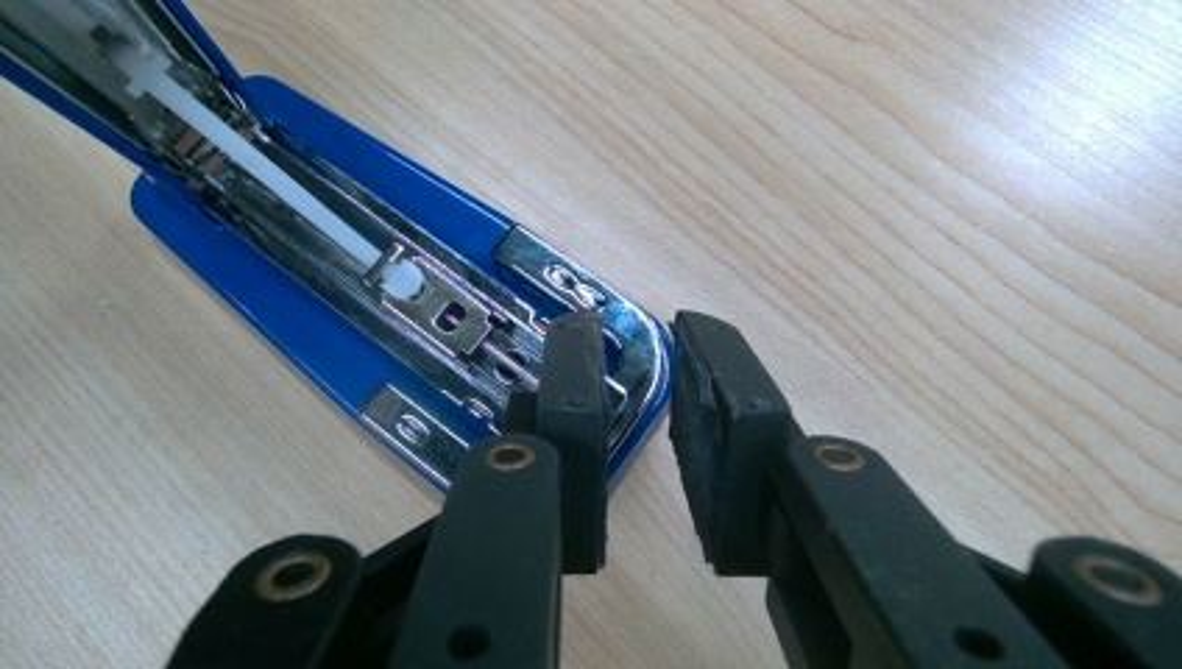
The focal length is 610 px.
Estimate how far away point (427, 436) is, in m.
0.118
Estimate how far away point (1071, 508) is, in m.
0.134
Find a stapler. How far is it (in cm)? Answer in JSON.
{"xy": [405, 291], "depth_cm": 13.1}
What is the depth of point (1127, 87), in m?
0.172
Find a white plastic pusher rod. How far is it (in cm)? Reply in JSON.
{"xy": [146, 68], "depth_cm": 11.2}
